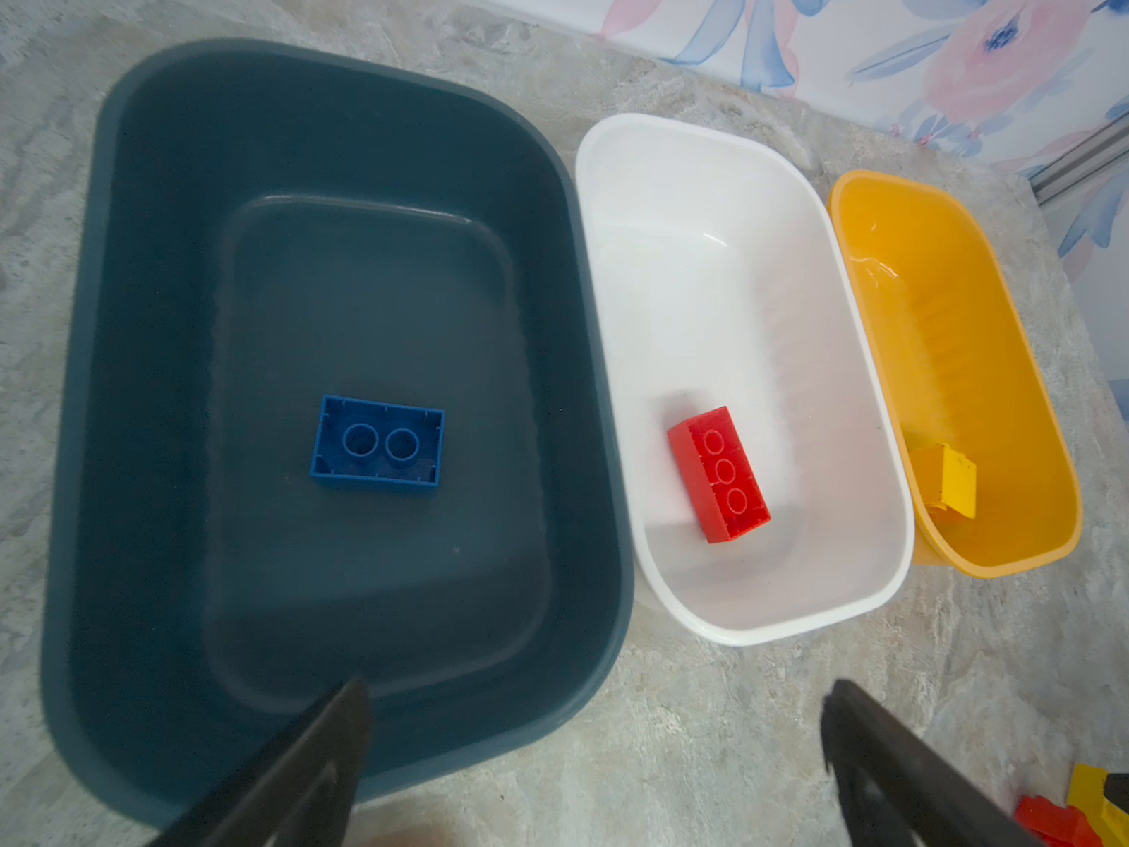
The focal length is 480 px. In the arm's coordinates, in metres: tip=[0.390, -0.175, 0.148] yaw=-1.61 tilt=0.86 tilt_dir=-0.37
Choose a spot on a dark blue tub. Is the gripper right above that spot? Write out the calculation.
Dark blue tub: pixel (148, 367)
Going straight down, the gripper lands at: (486, 656)
Offset right in the picture ≈ -0.125 m
Offset up in the picture ≈ 0.091 m
Picture right, in the arm's axes = (cos(yaw), sin(yaw)) = (cos(-1.61), sin(-1.61)) = (-0.039, -0.999)
Picture up, in the arm's axes = (-sin(yaw), cos(yaw)) = (0.999, -0.039)
Move = offset right × picture right + offset up × picture up = -0.125 × (-0.039, -0.999) + 0.091 × (0.999, -0.039) = (0.096, 0.121) m
Goal = tip + move = (0.390, -0.175) + (0.096, 0.121) = (0.486, -0.054) m
Distance to move = √(0.096² + 0.121²) = 0.154 m
Lined up (within 0.02 m)? 0.154 ≥ 0.02, so no
